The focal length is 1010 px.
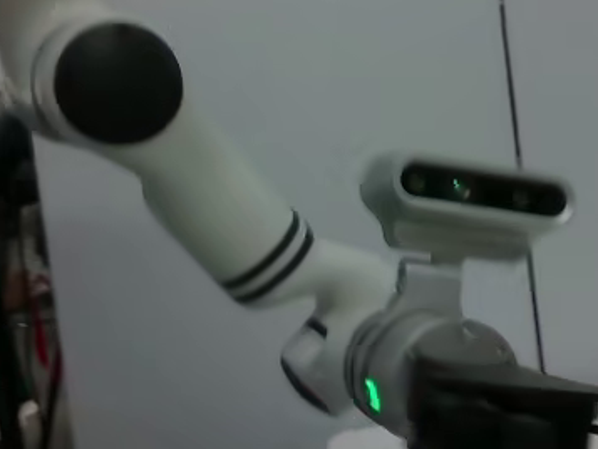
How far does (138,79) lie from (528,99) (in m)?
0.442

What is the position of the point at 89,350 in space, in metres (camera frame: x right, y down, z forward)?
(-0.183, 0.110, 0.929)

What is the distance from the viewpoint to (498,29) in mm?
852

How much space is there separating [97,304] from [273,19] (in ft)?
0.965

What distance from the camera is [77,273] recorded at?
92.0 centimetres

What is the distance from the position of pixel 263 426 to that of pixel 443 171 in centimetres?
45.9

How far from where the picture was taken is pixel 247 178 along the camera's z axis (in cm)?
56.4

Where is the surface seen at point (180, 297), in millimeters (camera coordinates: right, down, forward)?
(-103, 63, 910)

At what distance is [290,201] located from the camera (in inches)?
35.36

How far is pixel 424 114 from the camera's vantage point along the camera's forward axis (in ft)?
2.859

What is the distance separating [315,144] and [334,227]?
7.4cm

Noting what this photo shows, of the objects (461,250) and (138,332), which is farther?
(138,332)

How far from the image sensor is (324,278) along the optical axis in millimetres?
582

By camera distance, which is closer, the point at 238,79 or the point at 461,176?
the point at 461,176

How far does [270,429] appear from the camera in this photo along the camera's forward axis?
2.994ft

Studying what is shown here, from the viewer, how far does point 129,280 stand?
914mm

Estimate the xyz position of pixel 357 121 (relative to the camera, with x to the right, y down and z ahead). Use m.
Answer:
(0.051, -0.090, 0.880)

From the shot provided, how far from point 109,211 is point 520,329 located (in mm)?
374

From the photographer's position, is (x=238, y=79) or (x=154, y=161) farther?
(x=238, y=79)

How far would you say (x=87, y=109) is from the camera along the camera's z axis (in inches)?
20.18

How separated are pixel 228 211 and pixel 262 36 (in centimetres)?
36.6
